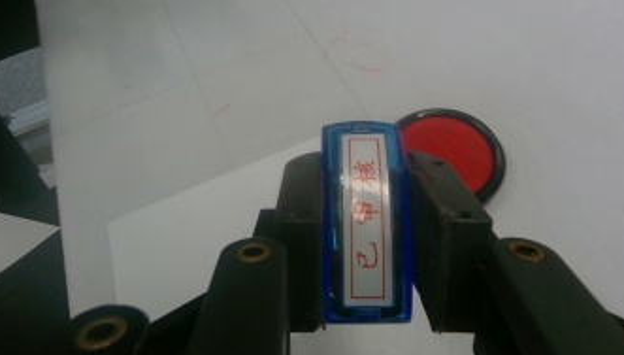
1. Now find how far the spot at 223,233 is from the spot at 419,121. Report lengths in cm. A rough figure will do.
13 cm
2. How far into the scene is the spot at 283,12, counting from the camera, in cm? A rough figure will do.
33 cm
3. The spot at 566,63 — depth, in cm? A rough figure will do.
26 cm
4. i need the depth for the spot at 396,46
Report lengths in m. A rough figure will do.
0.29 m
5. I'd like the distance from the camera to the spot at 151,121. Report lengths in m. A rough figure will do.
0.29 m
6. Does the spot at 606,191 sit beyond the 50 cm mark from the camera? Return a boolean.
false
